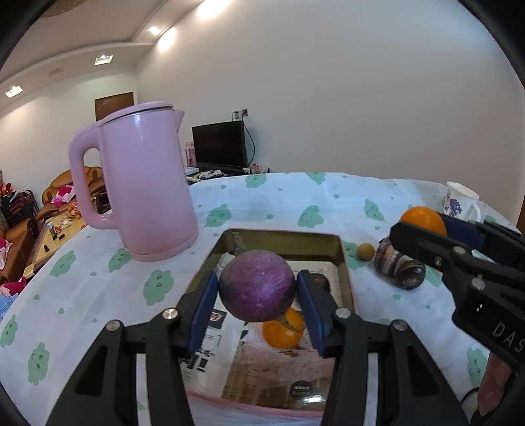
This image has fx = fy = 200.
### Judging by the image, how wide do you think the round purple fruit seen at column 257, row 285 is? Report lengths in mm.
45

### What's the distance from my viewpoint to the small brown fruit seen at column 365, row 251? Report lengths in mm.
250

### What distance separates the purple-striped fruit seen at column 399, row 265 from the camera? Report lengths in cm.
19.8

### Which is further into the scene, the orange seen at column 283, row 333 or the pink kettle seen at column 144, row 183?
pink kettle

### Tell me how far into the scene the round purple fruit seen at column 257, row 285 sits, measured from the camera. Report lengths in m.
0.102

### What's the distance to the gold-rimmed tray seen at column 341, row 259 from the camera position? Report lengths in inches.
8.3

